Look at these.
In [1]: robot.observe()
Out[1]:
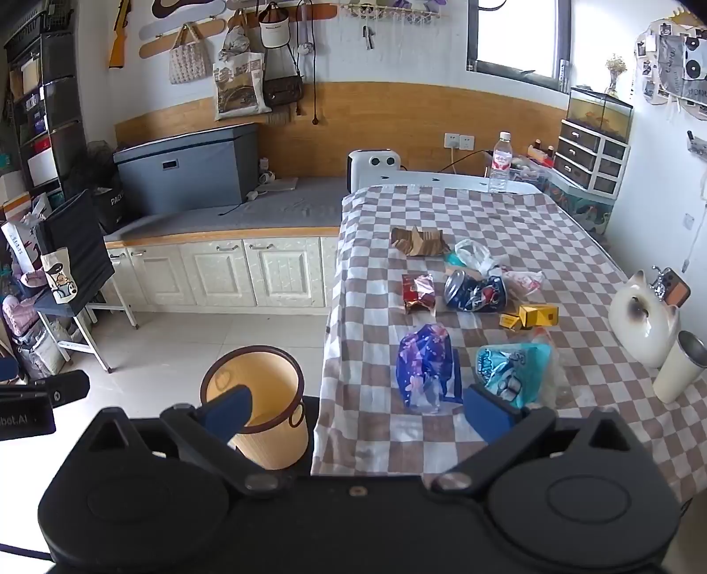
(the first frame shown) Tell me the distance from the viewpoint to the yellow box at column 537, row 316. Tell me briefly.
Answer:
Roughly 405 mm from the viewpoint.
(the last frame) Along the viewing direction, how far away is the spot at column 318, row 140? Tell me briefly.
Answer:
It's about 1577 mm away.
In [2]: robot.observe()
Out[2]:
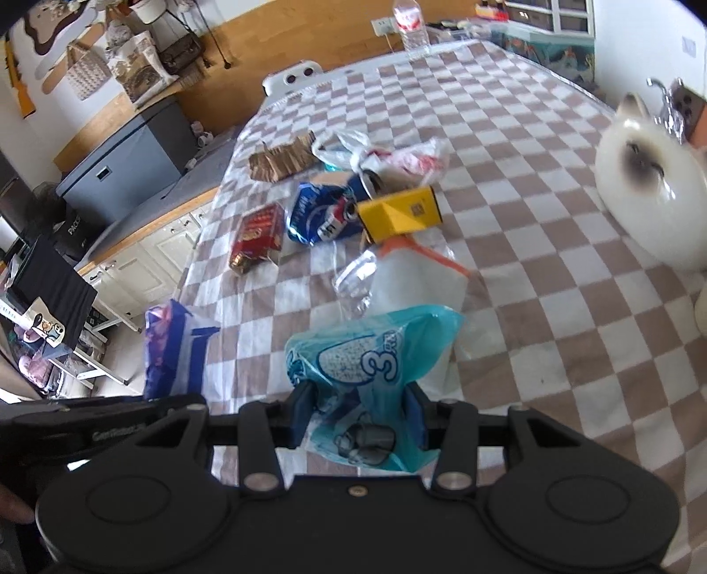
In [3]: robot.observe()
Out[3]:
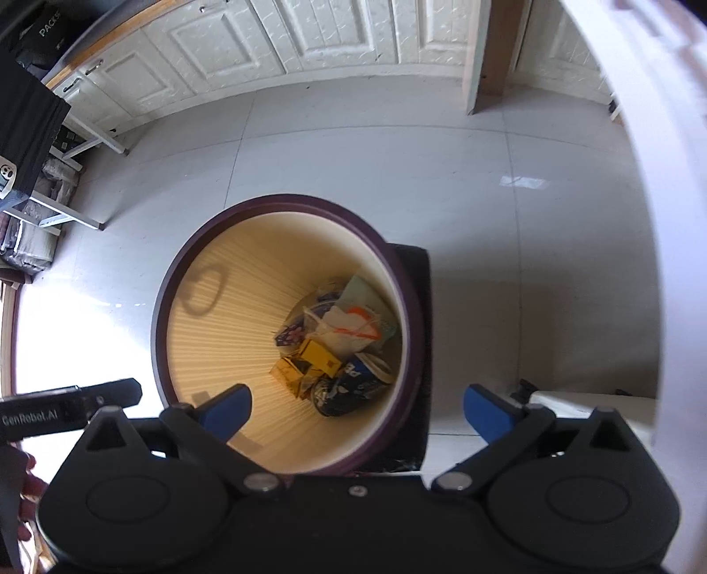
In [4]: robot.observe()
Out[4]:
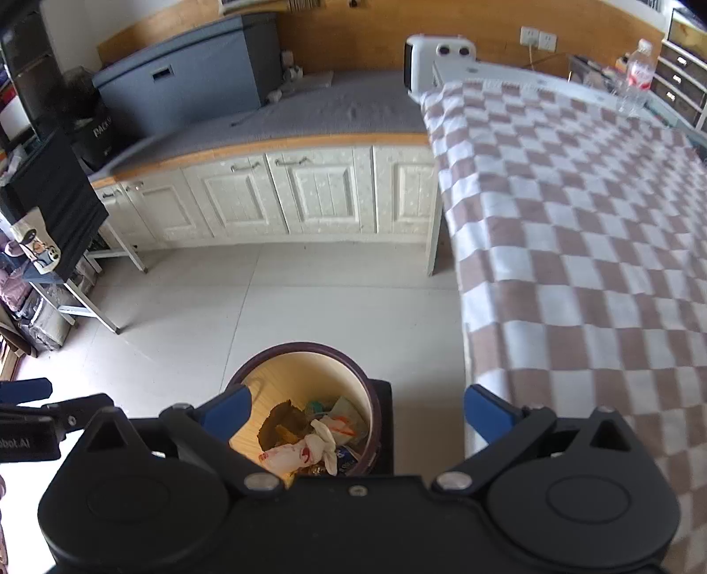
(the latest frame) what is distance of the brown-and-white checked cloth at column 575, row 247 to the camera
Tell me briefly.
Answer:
Somewhere near 271 mm.
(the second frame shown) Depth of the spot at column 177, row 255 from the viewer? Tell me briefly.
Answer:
I'd say 1343 mm.
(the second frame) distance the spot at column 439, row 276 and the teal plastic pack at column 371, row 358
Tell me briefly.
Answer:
It comes to 119 mm.
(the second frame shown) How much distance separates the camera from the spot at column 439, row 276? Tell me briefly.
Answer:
Roughly 228 mm from the viewpoint.
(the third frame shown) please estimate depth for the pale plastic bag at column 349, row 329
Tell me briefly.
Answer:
About 415 mm.
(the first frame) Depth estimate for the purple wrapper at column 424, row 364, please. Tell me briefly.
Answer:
Its depth is about 389 mm.
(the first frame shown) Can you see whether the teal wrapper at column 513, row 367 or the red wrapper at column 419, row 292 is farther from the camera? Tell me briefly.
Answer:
The red wrapper is further away.
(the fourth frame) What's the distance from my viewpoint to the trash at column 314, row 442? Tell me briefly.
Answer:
I'd say 542 mm.
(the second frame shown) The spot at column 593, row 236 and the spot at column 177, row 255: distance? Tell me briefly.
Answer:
1539 mm or so.
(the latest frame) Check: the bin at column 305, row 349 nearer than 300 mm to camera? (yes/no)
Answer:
No.
